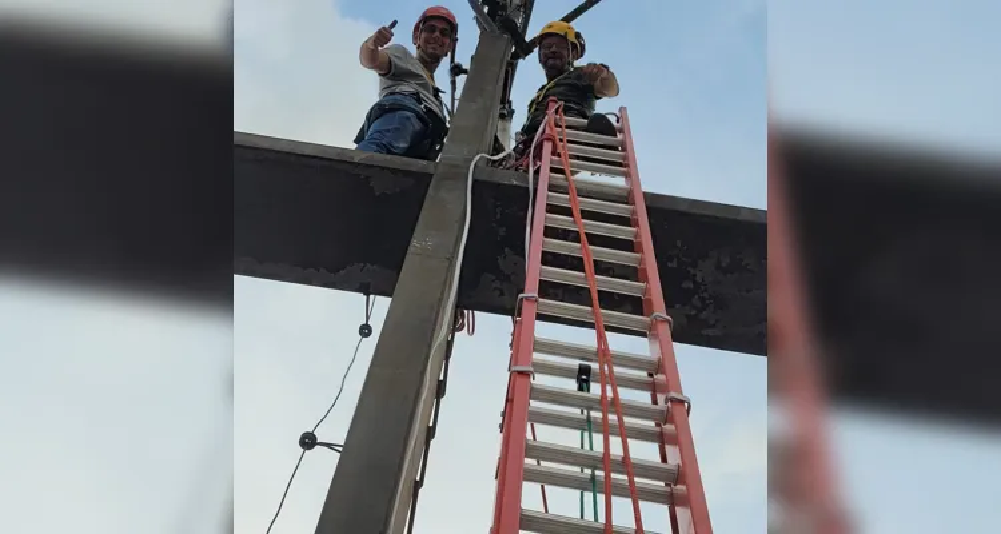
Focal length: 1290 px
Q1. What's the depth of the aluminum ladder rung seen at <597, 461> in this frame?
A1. Around 12.4 ft

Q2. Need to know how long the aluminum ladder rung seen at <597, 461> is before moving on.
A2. Around 1.5 ft

